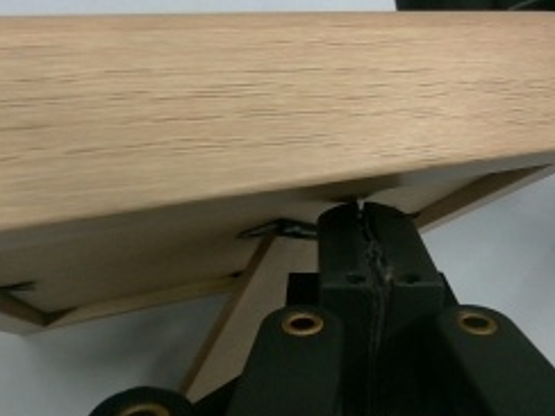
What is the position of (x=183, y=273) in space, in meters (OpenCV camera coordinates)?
(-0.029, 0.020, 0.153)

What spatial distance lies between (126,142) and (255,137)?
0.062ft

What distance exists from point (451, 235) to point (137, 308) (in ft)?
0.43

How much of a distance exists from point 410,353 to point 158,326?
0.11m

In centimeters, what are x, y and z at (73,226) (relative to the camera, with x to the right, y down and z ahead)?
(-3.1, 0.3, 7.9)

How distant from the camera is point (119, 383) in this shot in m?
0.15

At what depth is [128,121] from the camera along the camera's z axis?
0.07m

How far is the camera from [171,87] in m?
0.07

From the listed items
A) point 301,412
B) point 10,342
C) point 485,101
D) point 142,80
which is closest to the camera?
point 301,412

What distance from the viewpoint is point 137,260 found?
12.5 centimetres

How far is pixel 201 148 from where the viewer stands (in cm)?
7.4

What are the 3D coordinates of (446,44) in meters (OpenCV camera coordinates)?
(0.035, -0.034, 0.100)

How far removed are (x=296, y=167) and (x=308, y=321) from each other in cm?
2.5

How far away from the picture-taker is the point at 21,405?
0.14m

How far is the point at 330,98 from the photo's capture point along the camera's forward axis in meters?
0.08

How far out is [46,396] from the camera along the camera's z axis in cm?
14.4

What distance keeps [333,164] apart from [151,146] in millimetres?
29

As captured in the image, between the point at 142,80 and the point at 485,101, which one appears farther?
the point at 485,101

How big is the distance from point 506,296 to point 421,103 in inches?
5.27

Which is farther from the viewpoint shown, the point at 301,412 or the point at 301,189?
the point at 301,189

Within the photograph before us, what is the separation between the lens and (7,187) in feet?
0.24

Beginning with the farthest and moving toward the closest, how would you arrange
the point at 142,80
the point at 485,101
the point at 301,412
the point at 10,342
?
the point at 10,342 > the point at 485,101 > the point at 142,80 > the point at 301,412

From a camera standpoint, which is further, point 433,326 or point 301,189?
point 301,189
